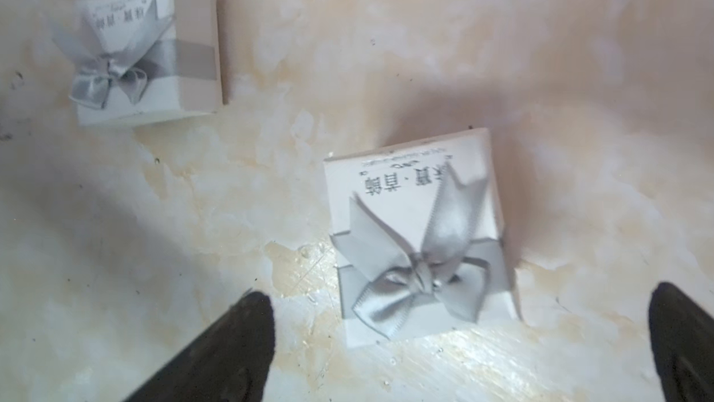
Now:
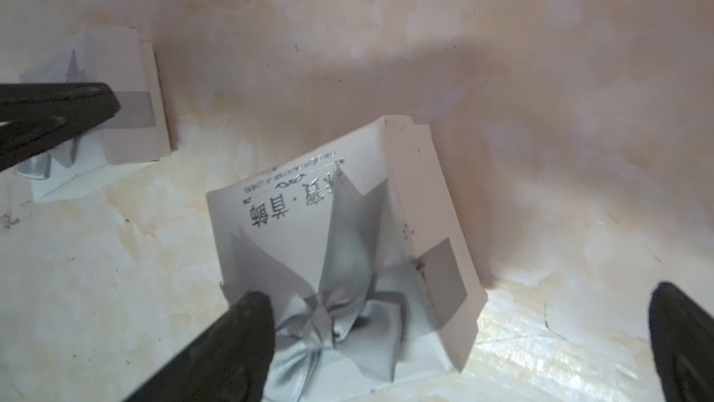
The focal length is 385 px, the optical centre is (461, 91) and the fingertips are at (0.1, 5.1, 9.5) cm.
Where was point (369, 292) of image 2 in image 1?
[463, 257]
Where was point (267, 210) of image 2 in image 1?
[381, 183]
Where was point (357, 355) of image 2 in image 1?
[448, 301]
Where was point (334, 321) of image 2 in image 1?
[434, 275]
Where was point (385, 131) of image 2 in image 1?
[485, 141]
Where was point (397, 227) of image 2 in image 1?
[490, 213]
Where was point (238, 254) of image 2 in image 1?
[352, 213]
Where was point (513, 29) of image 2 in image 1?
[569, 75]
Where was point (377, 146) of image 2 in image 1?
[481, 150]
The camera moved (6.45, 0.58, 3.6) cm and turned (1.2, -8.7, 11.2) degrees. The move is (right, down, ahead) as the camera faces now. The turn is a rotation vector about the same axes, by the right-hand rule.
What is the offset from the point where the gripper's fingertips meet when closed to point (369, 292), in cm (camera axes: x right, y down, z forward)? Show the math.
Same point in image 1: (463, 257)
Lens distortion: small
Without the rotation = (463, 257) rotated by (-1.2, 8.7, -11.2) degrees = (556, 260)
Disparity in x = 556 - 369 = 187 px
Pixels from centre = 556 - 461 = 95 px
Depth = (focal length * move right - pixels from centre * move ahead) / disparity = (385 * 6.45 - 95 * 3.6) / 187 = (2483.25 - 342) / 187 = 2141.25 / 187 = 11.5 cm
Right of the camera: about -2.7 cm
Down from the camera: about 5.5 cm
Offset = (right, down, depth) - fingertips = (-2.7, 5.5, 11.5) - (0.1, 5.1, 9.5) = (-2.8, 0.4, 2.0) cm
If I closed now, would that point be between the fingertips? maybe
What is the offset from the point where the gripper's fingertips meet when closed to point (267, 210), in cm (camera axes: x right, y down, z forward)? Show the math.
Same point in image 1: (381, 183)
Lens distortion: small
Without the rotation = (381, 183) rotated by (-1.2, 8.7, -11.2) degrees = (460, 198)
Disparity in x = 460 - 267 = 193 px
Pixels from centre = 460 - 461 = -1 px
Depth = (focal length * move right - pixels from centre * move ahead) / disparity = (385 * 6.45 - (-1) * 3.6) / 193 = (2483.25 - (-3.6)) / 193 = 2486.85 / 193 = 12.9 cm
Right of the camera: about -6.6 cm
Down from the camera: about 3.7 cm
Offset = (right, down, depth) - fingertips = (-6.6, 3.7, 12.9) - (0.1, 5.1, 9.5) = (-6.7, -1.4, 3.4) cm
If I closed now, would that point be between the fingertips? no
